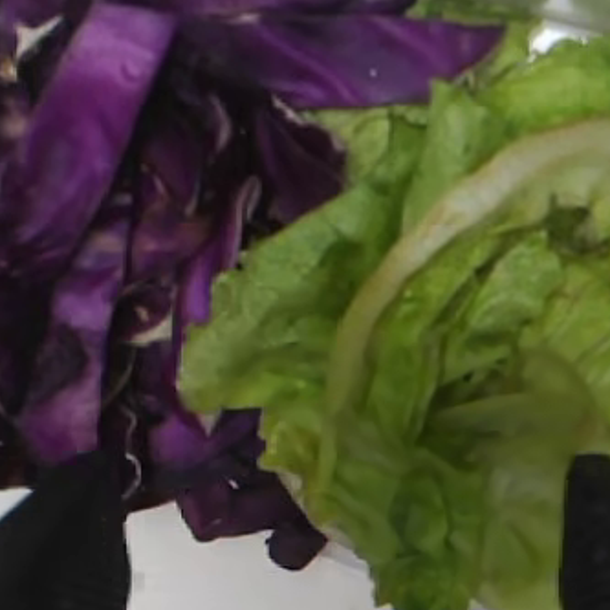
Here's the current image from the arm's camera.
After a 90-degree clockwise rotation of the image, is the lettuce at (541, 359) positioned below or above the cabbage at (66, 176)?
Below
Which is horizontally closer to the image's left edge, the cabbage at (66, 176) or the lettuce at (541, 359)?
The cabbage
